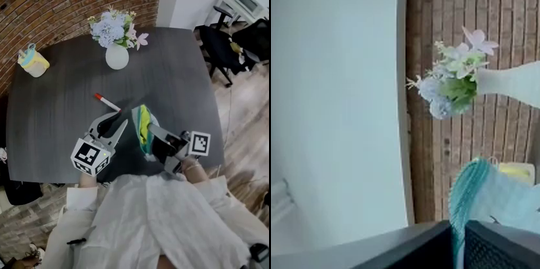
- the spot at (336,27) range from camera: 112.1 cm
- the spot at (279,141) range from camera: 179.0 cm
- the spot at (360,210) range from camera: 145.6 cm
- the spot at (401,0) range from camera: 91.1 cm
